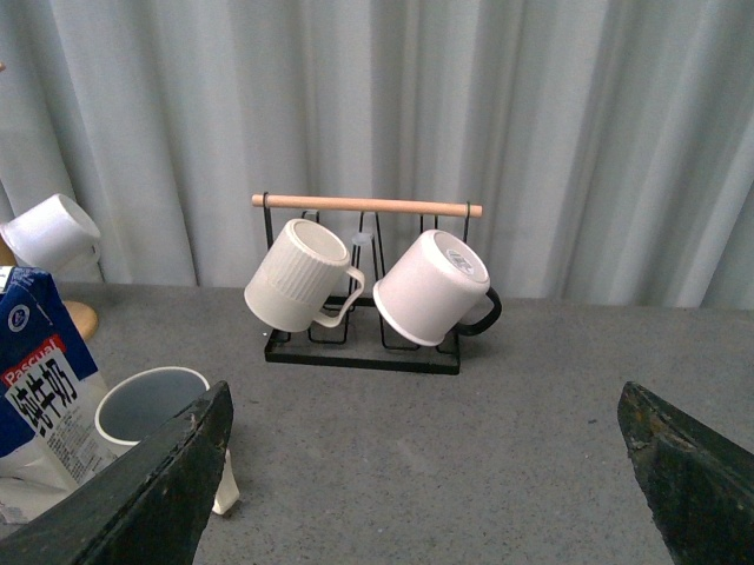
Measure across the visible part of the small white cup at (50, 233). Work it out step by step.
Physical span ≈ 7.5 cm
Edge pixels: (34, 206), (69, 267)
Span in pixels = sqrt((69 - 34)^2 + (267 - 206)^2) = 70 px
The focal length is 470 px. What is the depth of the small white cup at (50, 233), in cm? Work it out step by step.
Depth = focal length * physical span / span in pixels = 470 * 7.5 / 70 = 50.4 cm
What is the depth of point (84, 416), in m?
0.342
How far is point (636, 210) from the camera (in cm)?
62.1
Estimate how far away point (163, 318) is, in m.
0.630
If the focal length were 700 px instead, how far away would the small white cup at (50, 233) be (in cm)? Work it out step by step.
Depth = focal length * physical span / span in pixels = 700 * 7.5 / 70 = 75.0 cm
